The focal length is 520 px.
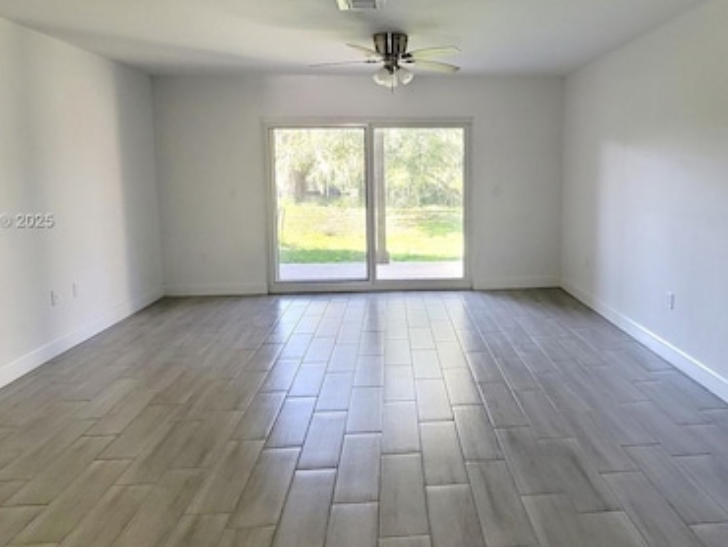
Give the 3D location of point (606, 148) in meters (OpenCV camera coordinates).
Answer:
(2.26, -1.16, 4.46)

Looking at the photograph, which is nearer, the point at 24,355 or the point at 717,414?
the point at 717,414

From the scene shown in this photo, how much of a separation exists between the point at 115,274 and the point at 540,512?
175 inches

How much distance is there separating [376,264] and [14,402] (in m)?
3.50

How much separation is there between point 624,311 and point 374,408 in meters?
2.49

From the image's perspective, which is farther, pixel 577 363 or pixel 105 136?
pixel 105 136

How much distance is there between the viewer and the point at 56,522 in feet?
7.85

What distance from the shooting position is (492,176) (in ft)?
18.8

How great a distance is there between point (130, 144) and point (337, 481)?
4280 millimetres

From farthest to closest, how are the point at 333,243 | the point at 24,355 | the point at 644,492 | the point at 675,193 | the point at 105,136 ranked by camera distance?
the point at 333,243 → the point at 105,136 → the point at 24,355 → the point at 675,193 → the point at 644,492

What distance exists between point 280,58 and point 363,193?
179cm

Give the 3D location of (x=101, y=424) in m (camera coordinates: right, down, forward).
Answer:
(-1.43, 0.81, 3.24)

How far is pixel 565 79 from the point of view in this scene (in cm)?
541

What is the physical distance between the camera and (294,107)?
574 cm

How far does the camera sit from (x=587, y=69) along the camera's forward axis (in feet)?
15.7

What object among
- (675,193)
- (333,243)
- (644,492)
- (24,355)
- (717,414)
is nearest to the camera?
(644,492)

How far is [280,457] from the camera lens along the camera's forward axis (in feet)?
8.98

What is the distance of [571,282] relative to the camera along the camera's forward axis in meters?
5.59

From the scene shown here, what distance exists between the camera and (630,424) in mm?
2780

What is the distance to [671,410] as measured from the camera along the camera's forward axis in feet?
9.49

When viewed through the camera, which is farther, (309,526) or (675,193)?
(675,193)

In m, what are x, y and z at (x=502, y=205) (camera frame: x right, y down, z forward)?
(1.63, -0.81, 5.81)

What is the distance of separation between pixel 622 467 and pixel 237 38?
3840mm
